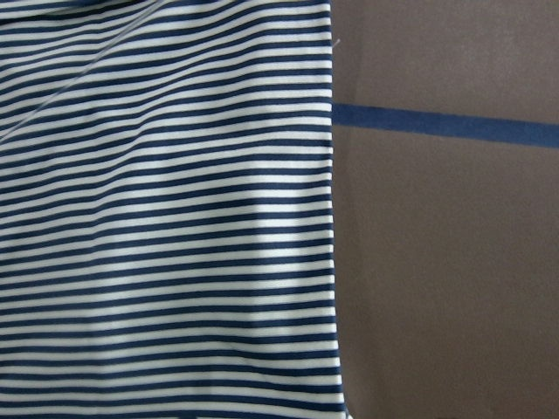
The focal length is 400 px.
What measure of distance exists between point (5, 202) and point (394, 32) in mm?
215

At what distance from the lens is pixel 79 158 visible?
21.0cm

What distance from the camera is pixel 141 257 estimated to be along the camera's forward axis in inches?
7.67

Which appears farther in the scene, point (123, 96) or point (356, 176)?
point (123, 96)

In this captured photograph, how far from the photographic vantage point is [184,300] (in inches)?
7.43

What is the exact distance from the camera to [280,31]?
0.623 feet

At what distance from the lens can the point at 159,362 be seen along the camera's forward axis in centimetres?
18.8

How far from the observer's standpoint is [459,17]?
18.1cm

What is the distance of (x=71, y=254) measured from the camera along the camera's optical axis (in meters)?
0.203

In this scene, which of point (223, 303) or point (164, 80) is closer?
point (223, 303)

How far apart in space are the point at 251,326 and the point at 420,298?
0.073m

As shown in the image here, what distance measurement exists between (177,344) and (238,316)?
3.4 cm

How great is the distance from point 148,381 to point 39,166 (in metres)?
0.124

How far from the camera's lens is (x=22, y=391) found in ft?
0.650

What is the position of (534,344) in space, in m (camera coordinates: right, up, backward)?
(0.101, -0.054, -0.160)

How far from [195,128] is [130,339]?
106 mm

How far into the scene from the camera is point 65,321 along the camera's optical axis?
0.646 ft

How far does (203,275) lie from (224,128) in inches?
2.78

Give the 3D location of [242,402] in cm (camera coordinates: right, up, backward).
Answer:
(-1.7, -8.5, -17.7)

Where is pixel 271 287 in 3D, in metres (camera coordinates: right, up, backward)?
(-0.004, -0.035, -0.177)

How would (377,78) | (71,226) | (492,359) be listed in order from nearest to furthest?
(492,359), (377,78), (71,226)

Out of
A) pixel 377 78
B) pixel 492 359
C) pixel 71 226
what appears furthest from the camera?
pixel 71 226

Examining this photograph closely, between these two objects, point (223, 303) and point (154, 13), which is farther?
point (154, 13)
